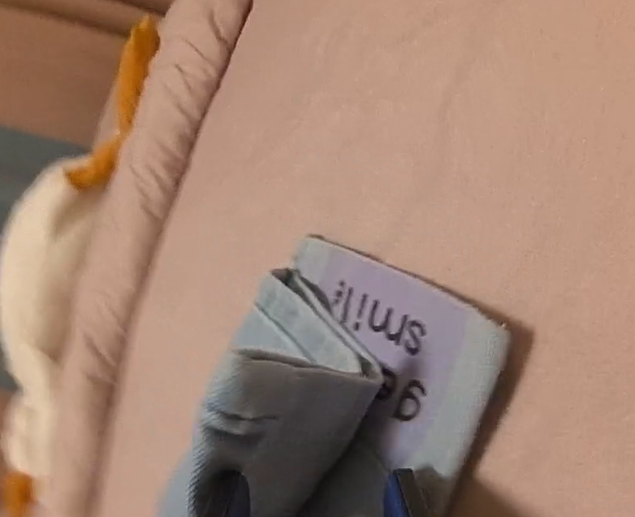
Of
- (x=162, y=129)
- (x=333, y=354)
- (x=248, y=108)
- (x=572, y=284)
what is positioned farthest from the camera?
(x=162, y=129)

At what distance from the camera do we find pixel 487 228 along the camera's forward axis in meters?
0.124

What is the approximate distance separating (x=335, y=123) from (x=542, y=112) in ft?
0.370

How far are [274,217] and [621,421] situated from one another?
0.200 m

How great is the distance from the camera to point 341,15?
0.816 feet

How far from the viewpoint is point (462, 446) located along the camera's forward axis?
0.343 ft

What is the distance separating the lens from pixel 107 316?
49.4cm

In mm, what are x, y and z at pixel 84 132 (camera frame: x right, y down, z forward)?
(-583, -341, 1154)

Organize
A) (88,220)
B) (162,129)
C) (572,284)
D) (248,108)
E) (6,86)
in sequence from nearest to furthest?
(572,284)
(248,108)
(162,129)
(88,220)
(6,86)

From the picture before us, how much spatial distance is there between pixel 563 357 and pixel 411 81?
117 mm

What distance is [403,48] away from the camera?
0.605ft

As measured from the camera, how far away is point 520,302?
4.23 inches

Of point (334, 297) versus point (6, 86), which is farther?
point (6, 86)

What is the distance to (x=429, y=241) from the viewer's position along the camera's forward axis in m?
0.142

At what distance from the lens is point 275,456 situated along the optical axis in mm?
119

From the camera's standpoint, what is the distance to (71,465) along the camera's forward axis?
51.7 cm

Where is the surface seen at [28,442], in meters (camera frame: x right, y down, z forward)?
(-0.529, 0.309, 0.751)

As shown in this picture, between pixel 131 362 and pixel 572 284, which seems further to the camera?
pixel 131 362

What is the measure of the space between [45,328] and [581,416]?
0.705 m

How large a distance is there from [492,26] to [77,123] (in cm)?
123.0

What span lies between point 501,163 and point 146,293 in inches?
16.71

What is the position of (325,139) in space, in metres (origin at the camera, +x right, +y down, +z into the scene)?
(0.003, -0.054, 0.224)

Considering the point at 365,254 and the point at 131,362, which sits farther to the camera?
the point at 131,362
